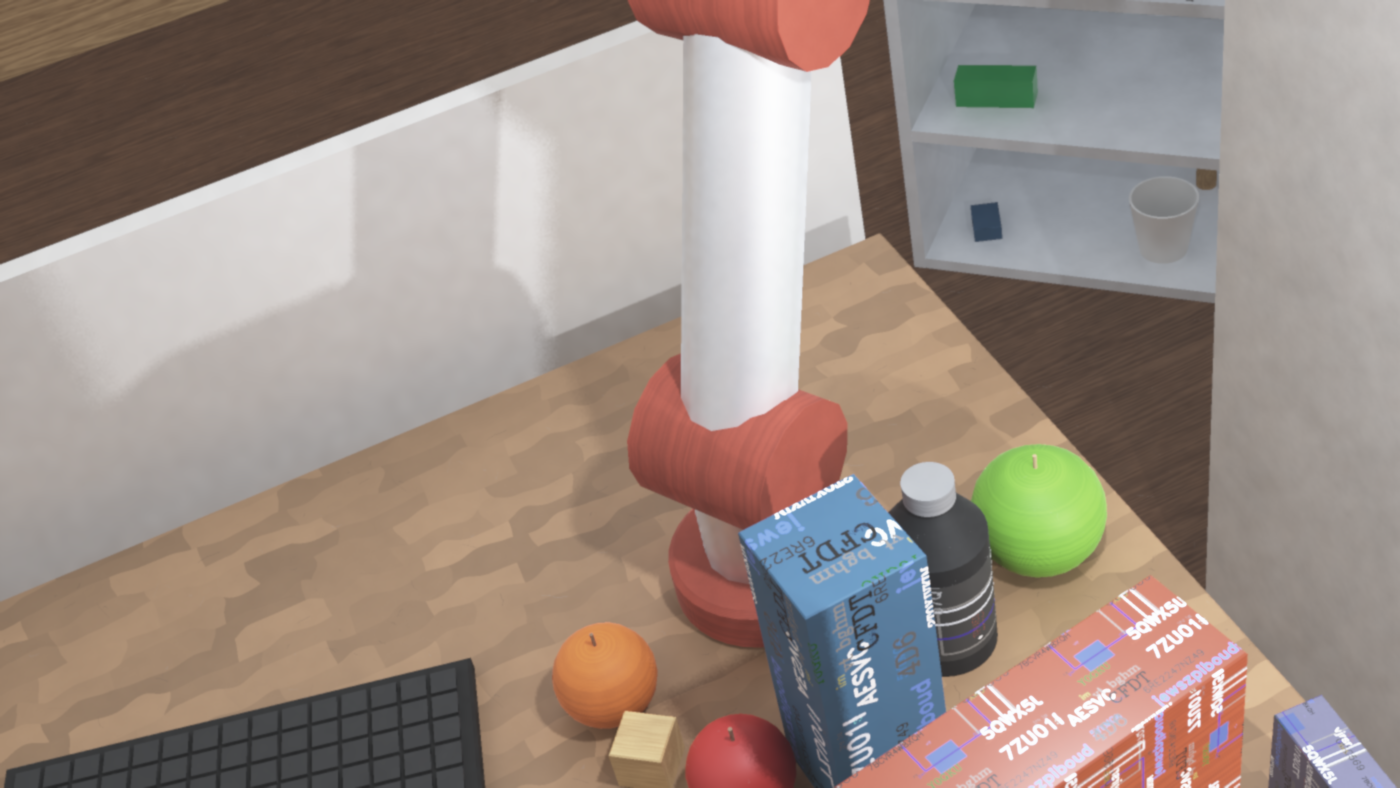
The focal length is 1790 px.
Q: Given point <672, 42> and the block at <647, 750>, return the one closer to the camera.
A: the block at <647, 750>
Q: Given the bottle at <952, 564> and point <478, 178>, return the one closer to the camera.
A: the bottle at <952, 564>
Q: Given the box at <844, 629> and point <676, 521>, return the one closer to the camera.
A: the box at <844, 629>
